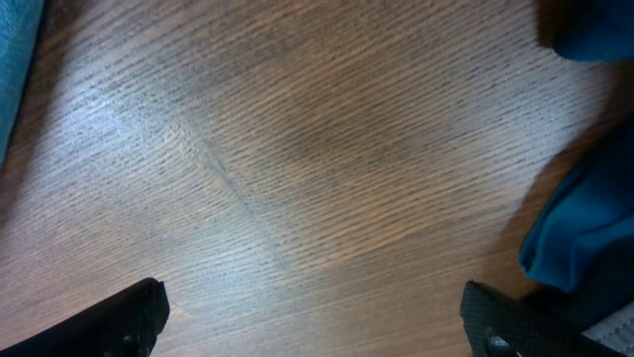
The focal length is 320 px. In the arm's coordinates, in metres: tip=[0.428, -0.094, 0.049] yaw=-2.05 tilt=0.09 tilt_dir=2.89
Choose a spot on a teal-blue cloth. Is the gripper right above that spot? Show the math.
Teal-blue cloth: pixel (584, 228)
Going straight down, the gripper lands at: (312, 191)
Error right in the image ≈ 0.117 m
Error up in the image ≈ -0.009 m
Image right, in the arm's axes = (cos(yaw), sin(yaw)) = (cos(-2.05), sin(-2.05)) = (-0.461, -0.887)
Image up, in the arm's axes = (-sin(yaw), cos(yaw)) = (0.887, -0.461)
Move = error right × image right + error up × image up = 0.117 × (-0.461, -0.887) + (-0.009) × (0.887, -0.461) = (-0.062, -0.100) m
New position = tip + move = (0.428, -0.094) + (-0.062, -0.100) = (0.366, -0.194) m
Length of the move = √((-0.062)² + (-0.100)²) = 0.118 m
Lined up (within 0.02 m)? 0.118 ≥ 0.02, so no
